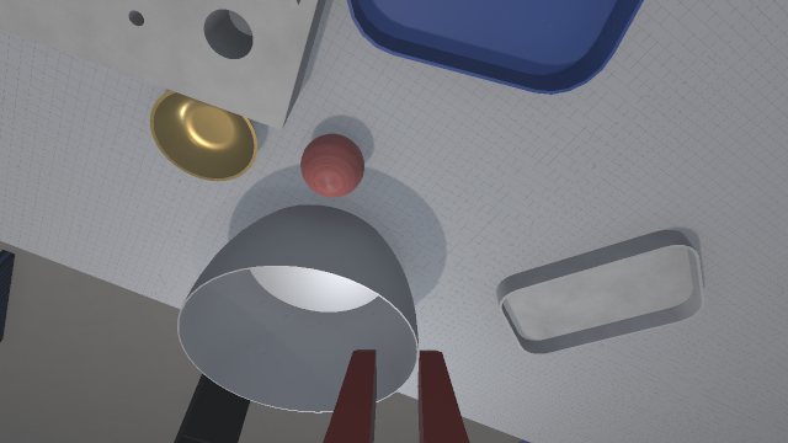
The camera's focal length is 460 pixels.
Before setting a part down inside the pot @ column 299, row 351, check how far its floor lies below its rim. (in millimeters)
117
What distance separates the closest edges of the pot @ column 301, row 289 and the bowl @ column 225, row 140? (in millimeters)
47
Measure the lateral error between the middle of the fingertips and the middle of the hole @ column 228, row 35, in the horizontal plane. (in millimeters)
121
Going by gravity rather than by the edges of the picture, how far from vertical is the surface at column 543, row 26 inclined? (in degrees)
90
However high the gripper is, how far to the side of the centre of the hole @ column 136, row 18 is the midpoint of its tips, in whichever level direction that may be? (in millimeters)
179
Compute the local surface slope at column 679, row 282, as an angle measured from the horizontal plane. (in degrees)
0
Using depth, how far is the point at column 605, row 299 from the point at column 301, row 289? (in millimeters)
362
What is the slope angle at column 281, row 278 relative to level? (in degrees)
0
